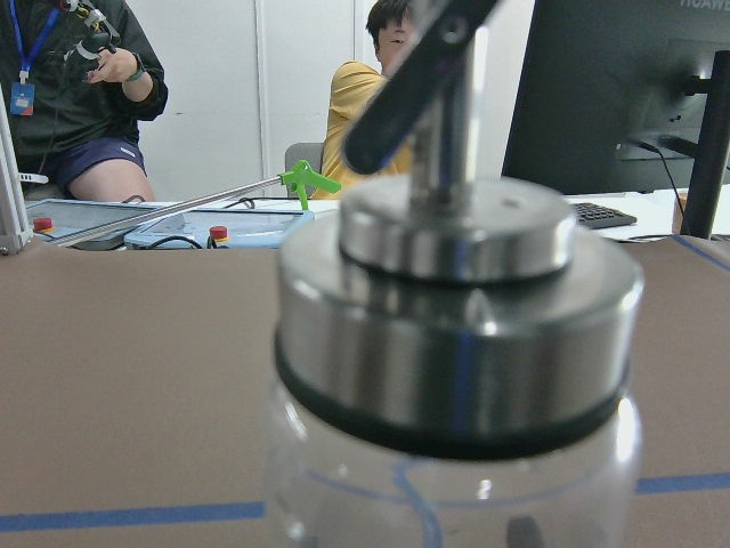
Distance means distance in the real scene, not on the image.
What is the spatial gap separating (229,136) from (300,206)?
1.35 m

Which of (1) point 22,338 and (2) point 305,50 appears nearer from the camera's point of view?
(1) point 22,338

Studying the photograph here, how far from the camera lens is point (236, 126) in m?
2.37

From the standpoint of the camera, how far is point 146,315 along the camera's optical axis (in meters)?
0.45

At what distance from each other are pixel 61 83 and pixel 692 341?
63.97 inches

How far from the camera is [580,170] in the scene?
2.501ft

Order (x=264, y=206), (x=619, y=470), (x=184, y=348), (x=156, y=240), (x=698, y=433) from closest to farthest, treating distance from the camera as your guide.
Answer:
(x=619, y=470)
(x=698, y=433)
(x=184, y=348)
(x=156, y=240)
(x=264, y=206)

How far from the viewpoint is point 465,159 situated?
292 mm

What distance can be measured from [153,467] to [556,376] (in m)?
0.22

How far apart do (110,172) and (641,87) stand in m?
1.24

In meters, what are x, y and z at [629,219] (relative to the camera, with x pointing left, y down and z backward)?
(-0.557, -0.111, -1.118)

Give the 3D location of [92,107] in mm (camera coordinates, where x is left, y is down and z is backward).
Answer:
(785, -472, -1512)

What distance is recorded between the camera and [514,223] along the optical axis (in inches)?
12.21

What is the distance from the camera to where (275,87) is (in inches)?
92.50

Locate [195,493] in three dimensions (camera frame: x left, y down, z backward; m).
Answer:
(0.085, 0.111, -0.263)

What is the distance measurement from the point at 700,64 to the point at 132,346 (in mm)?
826

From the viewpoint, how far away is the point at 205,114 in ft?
7.65

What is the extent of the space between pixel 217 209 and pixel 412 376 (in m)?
0.90

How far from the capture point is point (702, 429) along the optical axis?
0.32m

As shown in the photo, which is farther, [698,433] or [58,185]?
[58,185]

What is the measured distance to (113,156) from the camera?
142.9 centimetres

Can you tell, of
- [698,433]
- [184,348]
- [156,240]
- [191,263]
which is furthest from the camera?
[156,240]

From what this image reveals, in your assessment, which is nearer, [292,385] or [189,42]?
[292,385]
